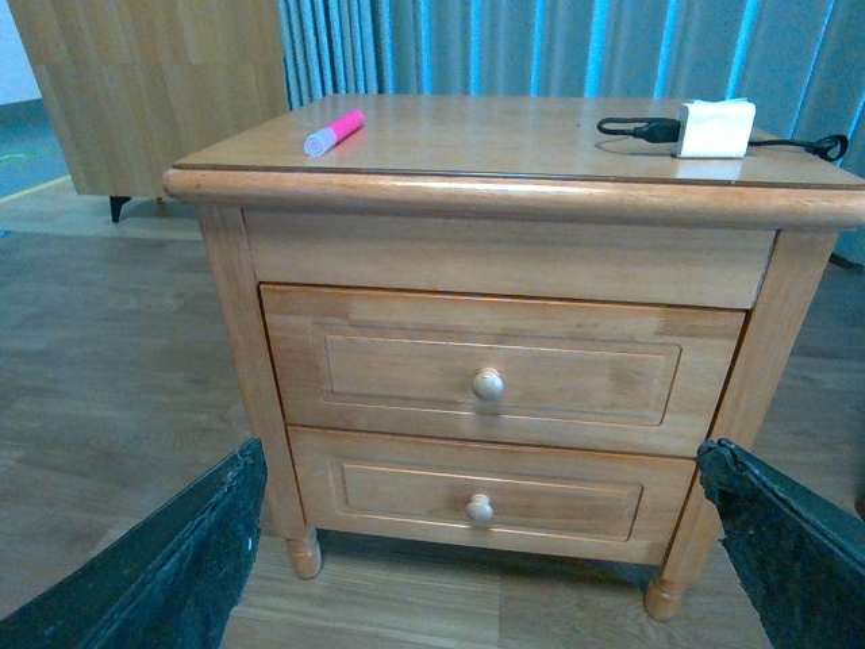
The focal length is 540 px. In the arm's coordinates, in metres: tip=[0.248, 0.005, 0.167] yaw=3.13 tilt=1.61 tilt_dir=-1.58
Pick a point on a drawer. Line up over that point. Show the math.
Drawer: at (392, 365)
Where the gripper would land: below the image
Gap right in the image ≈ -0.049 m
Gap up in the image ≈ 0.308 m
Image right, in the arm's axes = (cos(yaw), sin(yaw)) = (cos(3.13), sin(3.13)) = (-1.000, 0.012)
Image up, in the arm's axes = (-sin(yaw), cos(yaw)) = (-0.012, -1.000)
Move = gap right * image right + gap up * image up = -0.049 * (-1.000, 0.012) + 0.308 * (-0.012, -1.000) = (0.045, -0.309) m
Target = tip + move = (0.248, 0.005) + (0.045, -0.309) = (0.293, -0.304) m
Length of the move = sqrt(0.045^2 + (-0.309)^2) = 0.312 m
Lined up before moving (within 0.02 m)? 0.312 >= 0.02, so no
